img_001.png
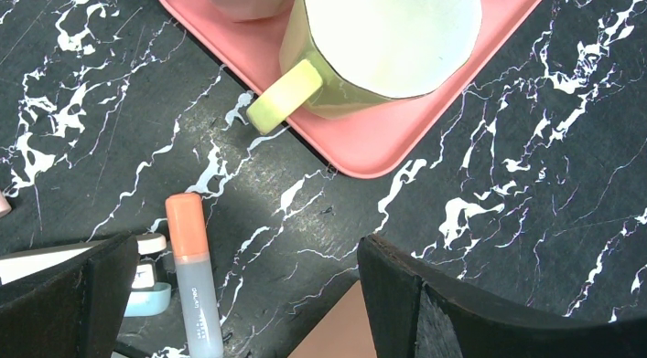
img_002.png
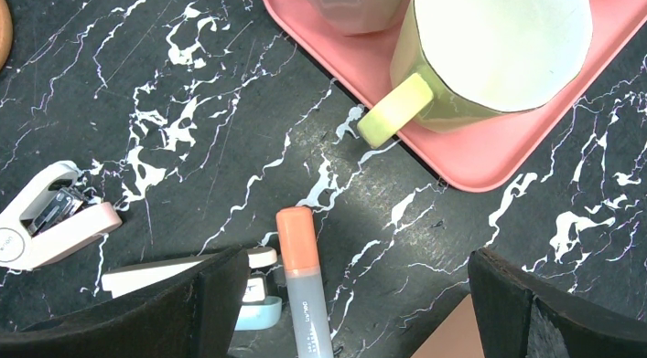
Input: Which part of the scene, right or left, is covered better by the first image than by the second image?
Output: right
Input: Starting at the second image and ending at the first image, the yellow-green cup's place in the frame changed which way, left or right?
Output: left
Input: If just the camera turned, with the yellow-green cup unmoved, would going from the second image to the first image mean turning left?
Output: no
